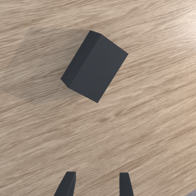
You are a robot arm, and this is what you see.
approach-axis distance from the jaw tips to the box at (93, 66) (centimetres): 28
lateral correction for the box at (93, 66): left
Cam-frame fingertip up/down to face the box at (93, 66): up
